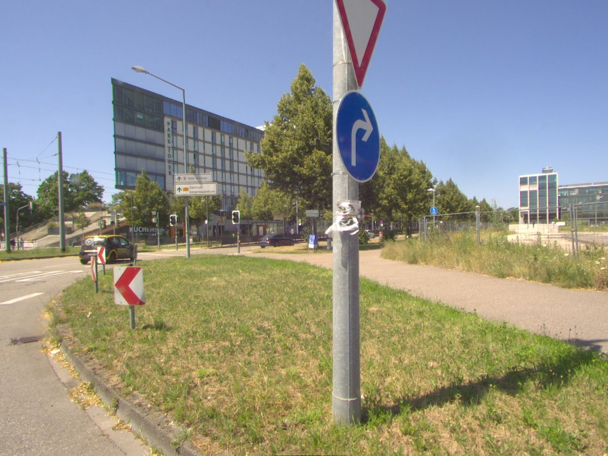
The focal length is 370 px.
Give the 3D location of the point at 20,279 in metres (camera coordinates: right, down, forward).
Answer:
(-9.51, 1.65, 12.55)

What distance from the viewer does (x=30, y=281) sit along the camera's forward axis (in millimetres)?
11712

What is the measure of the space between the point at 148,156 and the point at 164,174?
4.69 meters

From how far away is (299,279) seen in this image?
1055 cm

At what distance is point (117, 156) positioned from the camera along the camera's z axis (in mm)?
69006

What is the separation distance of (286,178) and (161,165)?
56.8 meters

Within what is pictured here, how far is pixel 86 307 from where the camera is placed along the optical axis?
664 cm

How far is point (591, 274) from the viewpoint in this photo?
27.2ft

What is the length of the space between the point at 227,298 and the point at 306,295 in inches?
63.1

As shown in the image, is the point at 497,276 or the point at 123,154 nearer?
the point at 497,276

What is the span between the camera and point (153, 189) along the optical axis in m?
58.1

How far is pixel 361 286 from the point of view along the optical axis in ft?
28.1

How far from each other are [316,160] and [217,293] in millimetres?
20456

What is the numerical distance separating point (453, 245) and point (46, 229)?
244 feet

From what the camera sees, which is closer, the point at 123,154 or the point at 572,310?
the point at 572,310

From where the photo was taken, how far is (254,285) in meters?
9.35

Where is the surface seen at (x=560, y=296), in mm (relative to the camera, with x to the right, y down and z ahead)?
(5389, 1375, 7779)

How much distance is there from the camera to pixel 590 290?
8101 mm

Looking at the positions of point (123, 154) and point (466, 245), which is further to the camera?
point (123, 154)

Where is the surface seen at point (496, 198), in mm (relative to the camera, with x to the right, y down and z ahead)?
(32757, -4743, 63548)

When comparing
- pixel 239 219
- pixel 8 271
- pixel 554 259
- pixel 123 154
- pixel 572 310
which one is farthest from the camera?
pixel 123 154

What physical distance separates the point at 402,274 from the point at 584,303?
18.4 ft

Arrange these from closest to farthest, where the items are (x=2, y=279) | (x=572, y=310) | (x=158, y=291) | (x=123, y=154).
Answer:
(x=572, y=310) < (x=158, y=291) < (x=2, y=279) < (x=123, y=154)
